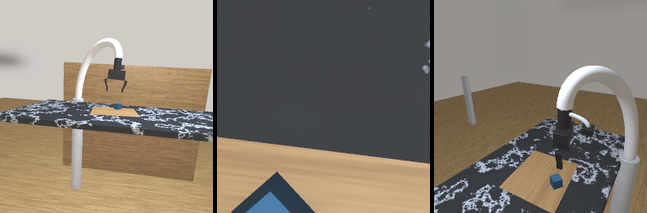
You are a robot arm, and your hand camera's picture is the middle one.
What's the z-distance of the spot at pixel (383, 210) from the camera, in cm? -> It's 27.8 centimetres away.
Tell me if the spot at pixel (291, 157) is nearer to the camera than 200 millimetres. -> No
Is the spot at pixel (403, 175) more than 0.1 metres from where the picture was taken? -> Yes
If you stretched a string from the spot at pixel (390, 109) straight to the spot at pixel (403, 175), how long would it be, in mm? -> Around 40 millimetres.
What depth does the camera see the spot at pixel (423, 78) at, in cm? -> The depth is 26.8 centimetres.
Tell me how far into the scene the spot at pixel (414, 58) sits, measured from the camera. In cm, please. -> Estimated at 26.6 centimetres.
